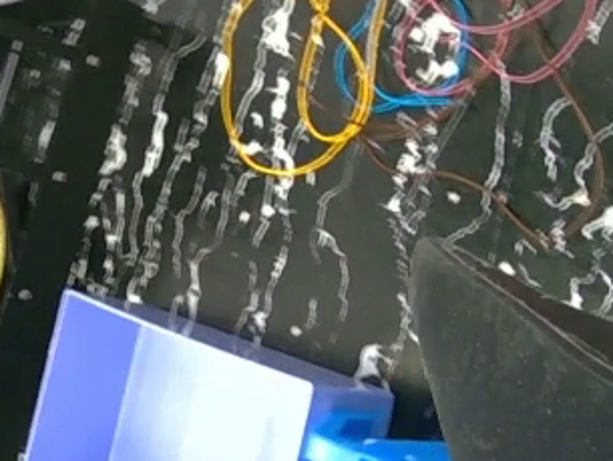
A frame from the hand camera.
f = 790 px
Between the point at (69, 39) and the point at (308, 121), what's the distance?
[1] 18.0 cm
[2] 60.1 cm
[3] 32.9 cm
Answer:
3
Would the point at (308, 121) be more than 100 cm from the camera in this shot?
[1] No
[2] Yes
Answer:
1
What is the depth value of the point at (141, 168)?
[1] 61.8 cm
[2] 125.8 cm
[3] 30.4 cm
Answer:
1
Tell me the distance from the viewpoint to the point at (499, 1).
[1] 74.6 cm
[2] 43.6 cm
Answer:
2
The point at (161, 447) — depth?
[1] 116.8 cm
[2] 53.5 cm
Answer:
2
More than 100 cm between the camera and the point at (115, 317)?
[1] Yes
[2] No
Answer:
2
Camera-to-point at (242, 284) range?
[1] 52.1 cm
[2] 28.2 cm
Answer:
1
What's the camera depth reading for the point at (69, 39)?
[1] 49.5 cm
[2] 71.9 cm
Answer:
2
